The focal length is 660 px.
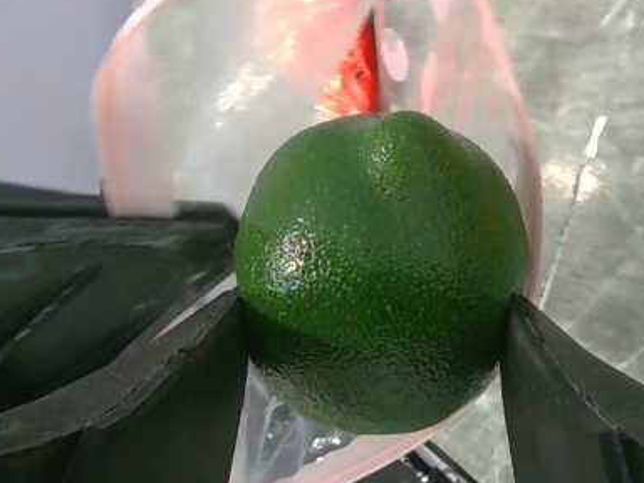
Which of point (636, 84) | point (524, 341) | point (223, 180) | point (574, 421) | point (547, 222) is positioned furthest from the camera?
point (547, 222)

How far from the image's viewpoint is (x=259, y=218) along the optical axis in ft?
0.441

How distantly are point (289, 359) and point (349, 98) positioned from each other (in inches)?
9.57

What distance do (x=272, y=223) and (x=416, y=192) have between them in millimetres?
29

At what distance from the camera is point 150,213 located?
173 millimetres

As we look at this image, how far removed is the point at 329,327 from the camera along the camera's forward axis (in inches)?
4.94

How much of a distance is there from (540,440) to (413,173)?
0.055 m

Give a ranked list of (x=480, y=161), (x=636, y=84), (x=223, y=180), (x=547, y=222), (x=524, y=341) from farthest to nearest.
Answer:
(x=547, y=222), (x=636, y=84), (x=223, y=180), (x=480, y=161), (x=524, y=341)

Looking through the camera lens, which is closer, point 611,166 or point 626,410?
point 626,410

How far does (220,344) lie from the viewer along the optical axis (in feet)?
0.392

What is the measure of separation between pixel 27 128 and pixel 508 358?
650 millimetres

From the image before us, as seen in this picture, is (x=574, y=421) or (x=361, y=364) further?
(x=361, y=364)

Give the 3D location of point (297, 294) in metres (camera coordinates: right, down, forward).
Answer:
(-0.004, 0.010, 0.127)

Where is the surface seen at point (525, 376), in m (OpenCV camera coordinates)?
(0.033, 0.022, 0.105)

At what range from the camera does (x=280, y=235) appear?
12.9 cm

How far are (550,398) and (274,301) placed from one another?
2.34 inches

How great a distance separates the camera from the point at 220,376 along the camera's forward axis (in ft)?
0.384

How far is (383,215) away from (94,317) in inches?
3.58

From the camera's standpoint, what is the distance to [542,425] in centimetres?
9.1

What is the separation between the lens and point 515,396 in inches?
4.42

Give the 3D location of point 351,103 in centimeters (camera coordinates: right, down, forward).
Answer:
(1.6, -7.4, 35.4)

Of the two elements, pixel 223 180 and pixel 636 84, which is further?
pixel 636 84

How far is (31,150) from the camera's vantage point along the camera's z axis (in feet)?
2.235
